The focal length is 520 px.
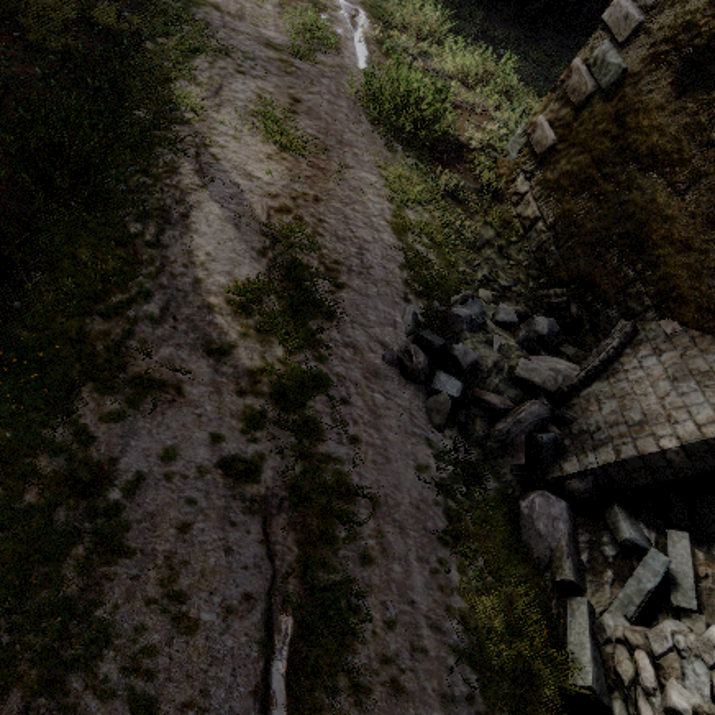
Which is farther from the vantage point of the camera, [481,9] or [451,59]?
[481,9]

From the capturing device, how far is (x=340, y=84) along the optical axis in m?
8.89

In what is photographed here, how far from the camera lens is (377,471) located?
4884mm

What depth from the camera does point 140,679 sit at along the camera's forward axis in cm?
338

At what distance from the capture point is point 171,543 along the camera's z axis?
152 inches

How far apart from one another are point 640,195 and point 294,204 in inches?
164

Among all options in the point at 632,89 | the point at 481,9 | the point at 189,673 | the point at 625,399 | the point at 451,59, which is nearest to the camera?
the point at 189,673

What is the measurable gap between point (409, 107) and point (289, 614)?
26.7 ft

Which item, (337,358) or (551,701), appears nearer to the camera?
(551,701)

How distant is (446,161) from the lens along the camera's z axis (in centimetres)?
894

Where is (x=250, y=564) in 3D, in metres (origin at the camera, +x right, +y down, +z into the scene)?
(-0.83, 1.55, 4.05)

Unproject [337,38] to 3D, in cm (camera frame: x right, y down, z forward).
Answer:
(-41, -635, 990)

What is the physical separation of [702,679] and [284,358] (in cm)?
387

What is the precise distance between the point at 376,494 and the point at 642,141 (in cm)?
529

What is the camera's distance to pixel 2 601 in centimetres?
326

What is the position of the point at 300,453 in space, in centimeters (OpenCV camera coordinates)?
(-52, 83, 468)

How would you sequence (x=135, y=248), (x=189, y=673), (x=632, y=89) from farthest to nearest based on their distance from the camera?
1. (x=632, y=89)
2. (x=135, y=248)
3. (x=189, y=673)

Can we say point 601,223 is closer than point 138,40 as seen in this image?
Yes

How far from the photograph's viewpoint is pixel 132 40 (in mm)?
7632

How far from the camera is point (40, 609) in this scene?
3319 millimetres

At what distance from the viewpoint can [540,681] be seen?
440 cm

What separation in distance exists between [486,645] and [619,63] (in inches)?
270

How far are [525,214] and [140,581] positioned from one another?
288 inches
